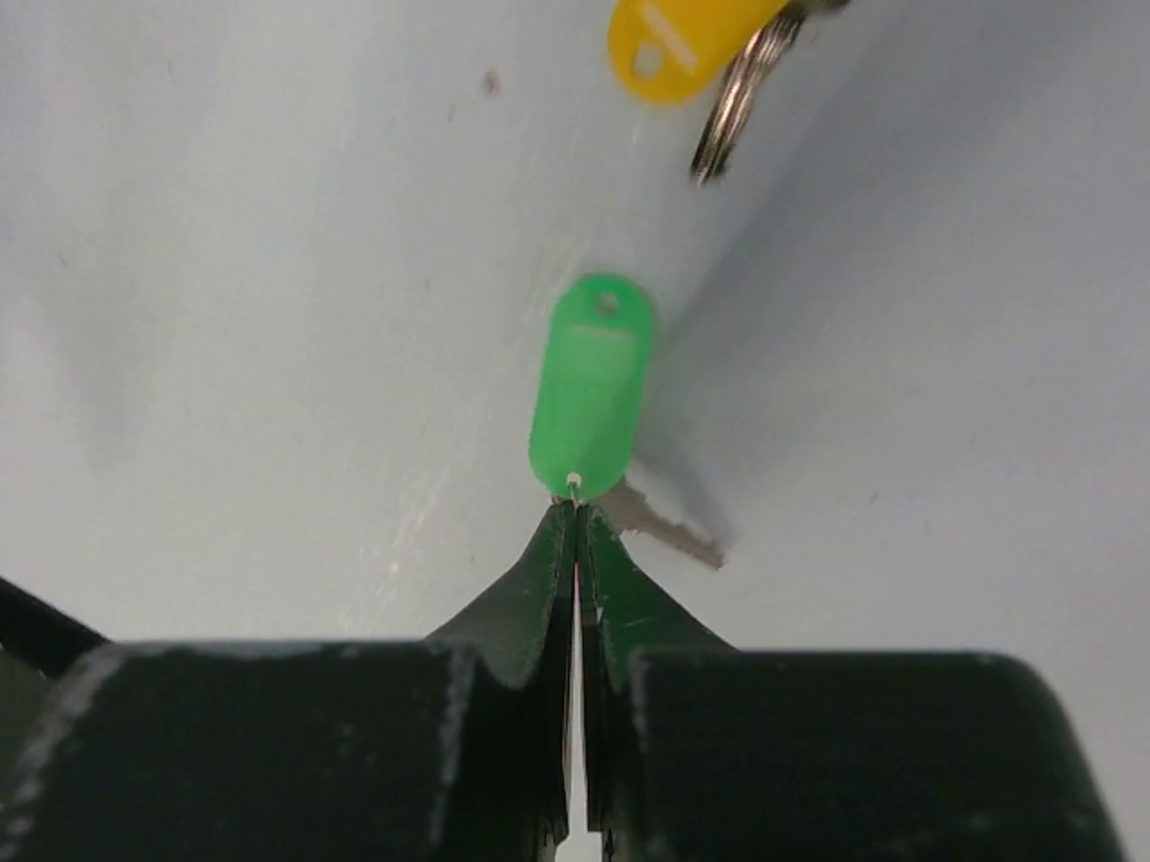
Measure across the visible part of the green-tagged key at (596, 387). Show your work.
Real span ≈ 2.3 cm
Opposite edges: (542, 377), (643, 396)
Span in the image = √((643 − 542)² + (396 − 377)²) = 103 px
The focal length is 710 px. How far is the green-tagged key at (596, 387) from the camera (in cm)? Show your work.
Depth = focal length × real span ÷ span in the image = 710 × 2.3 ÷ 103 = 15.9 cm
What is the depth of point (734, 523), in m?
0.19
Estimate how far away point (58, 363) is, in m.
0.20
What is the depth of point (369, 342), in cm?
18.1
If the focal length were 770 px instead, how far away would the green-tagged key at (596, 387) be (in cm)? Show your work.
Depth = focal length × real span ÷ span in the image = 770 × 2.3 ÷ 103 = 17.2 cm
